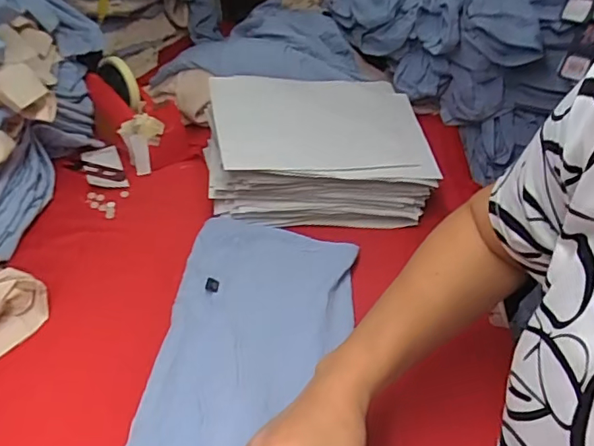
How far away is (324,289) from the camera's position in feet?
1.82

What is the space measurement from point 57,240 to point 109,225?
6.3 cm

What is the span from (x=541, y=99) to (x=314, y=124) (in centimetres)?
41.4

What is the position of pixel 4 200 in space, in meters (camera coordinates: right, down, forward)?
(-0.348, -0.026, 0.616)

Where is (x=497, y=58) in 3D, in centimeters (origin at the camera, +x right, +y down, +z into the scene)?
(31.5, -25.8, 81.2)

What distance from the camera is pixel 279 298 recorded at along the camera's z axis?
1.823 ft

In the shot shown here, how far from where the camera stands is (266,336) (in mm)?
514

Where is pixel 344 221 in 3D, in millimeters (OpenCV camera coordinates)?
(61, -2, 661)

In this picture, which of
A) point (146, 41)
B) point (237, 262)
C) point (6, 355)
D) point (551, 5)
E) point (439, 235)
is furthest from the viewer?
point (146, 41)

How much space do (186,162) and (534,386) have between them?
0.59 meters

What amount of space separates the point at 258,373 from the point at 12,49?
1.553ft

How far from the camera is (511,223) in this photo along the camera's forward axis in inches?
13.64

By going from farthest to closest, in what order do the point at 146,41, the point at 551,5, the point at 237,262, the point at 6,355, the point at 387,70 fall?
the point at 146,41
the point at 387,70
the point at 551,5
the point at 237,262
the point at 6,355

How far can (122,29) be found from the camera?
41.26 inches

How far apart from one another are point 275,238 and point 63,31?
0.45 metres

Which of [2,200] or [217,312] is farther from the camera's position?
[2,200]

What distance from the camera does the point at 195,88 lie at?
2.657ft

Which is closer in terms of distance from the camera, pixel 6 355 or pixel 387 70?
pixel 6 355

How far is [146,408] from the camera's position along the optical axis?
44.2 cm

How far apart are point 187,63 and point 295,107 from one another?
0.19 metres

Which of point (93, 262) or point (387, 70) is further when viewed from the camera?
point (387, 70)

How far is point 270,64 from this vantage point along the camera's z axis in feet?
2.50

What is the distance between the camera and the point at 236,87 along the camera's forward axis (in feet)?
2.39
